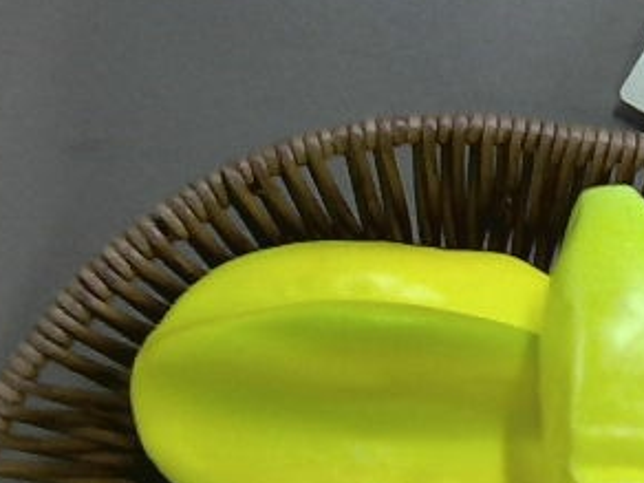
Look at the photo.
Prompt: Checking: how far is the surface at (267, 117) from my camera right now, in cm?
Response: The camera is 27.6 cm from the surface at (267, 117).

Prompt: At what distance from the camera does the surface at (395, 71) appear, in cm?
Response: The surface at (395, 71) sits about 27.6 cm away.

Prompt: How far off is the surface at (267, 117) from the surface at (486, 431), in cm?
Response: About 11.4 cm, straight-line.

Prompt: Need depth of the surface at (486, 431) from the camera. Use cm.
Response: 19.8 cm or so.

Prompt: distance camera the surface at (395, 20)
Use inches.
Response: Roughly 10.9 in.

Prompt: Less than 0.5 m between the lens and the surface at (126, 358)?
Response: Yes.

